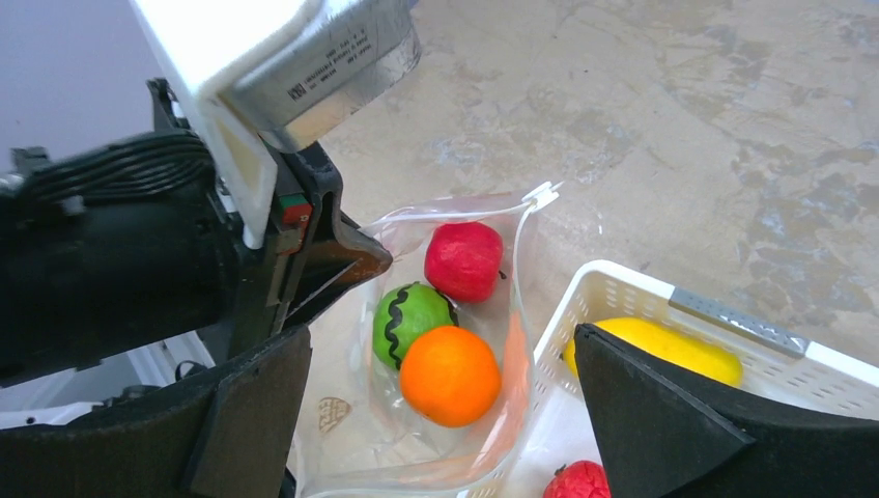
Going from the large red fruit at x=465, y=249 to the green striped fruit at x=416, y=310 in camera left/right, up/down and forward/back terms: 4.2 cm left, 5.1 cm down and 1.4 cm back.
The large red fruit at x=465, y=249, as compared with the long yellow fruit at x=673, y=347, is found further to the left in the image.
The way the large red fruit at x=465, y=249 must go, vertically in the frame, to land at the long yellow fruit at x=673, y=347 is down.
